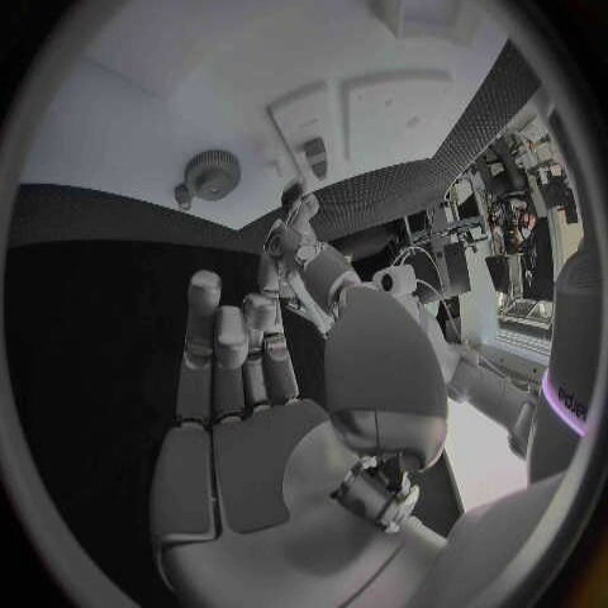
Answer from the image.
Along the camera's viewing axis, the spot at pixel (388, 129) is 145 millimeters out.
Along the camera's viewing axis, the spot at pixel (397, 231) is 1168 millimeters out.
Along the camera's viewing axis, the spot at pixel (247, 162) is 163 millimeters out.
Along the camera's viewing axis, the spot at pixel (373, 186) is 304 millimeters out.
Along the camera's viewing axis, the spot at pixel (409, 203) is 430 millimeters out.
Along the camera's viewing axis, the spot at pixel (318, 171) is 190 millimeters out.
The spot at pixel (190, 227) appears at a camera distance of 250 millimeters.
A string stretched from the spot at pixel (409, 203) to the spot at pixel (373, 186) would measure 233 millimeters.
